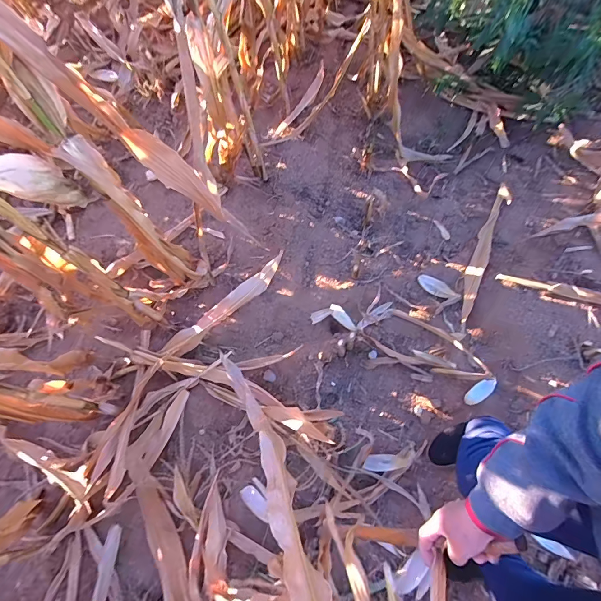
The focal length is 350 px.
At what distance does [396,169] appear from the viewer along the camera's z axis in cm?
160.2

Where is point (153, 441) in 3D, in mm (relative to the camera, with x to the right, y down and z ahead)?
(-478, 463, 1159)

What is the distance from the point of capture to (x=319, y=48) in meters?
2.055

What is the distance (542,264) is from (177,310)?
1.358m

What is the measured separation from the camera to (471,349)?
3.840 feet

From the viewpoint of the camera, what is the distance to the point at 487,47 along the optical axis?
1.455m

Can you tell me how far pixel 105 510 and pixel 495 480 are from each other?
44.59 inches

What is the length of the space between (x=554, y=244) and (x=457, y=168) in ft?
1.759

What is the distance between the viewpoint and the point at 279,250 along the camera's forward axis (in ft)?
4.680

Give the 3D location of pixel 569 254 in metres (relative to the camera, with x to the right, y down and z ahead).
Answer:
(0.974, -0.167, 1.247)

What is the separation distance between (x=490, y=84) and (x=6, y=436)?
2.397 metres

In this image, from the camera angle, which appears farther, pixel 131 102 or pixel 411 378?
pixel 131 102

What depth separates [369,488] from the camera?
1.050m

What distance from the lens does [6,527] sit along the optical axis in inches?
36.49

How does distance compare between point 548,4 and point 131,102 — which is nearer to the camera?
point 548,4

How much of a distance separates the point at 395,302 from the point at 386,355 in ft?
0.685

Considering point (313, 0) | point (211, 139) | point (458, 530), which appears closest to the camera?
point (458, 530)

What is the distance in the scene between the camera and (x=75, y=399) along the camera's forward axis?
3.317 feet

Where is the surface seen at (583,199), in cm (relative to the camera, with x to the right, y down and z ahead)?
(111.0, -39.6, 135.2)

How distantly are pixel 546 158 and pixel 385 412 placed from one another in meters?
1.287

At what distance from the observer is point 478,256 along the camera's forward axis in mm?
1321

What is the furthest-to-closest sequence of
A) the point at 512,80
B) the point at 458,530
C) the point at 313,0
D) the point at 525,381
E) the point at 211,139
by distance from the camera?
the point at 313,0 → the point at 512,80 → the point at 211,139 → the point at 525,381 → the point at 458,530
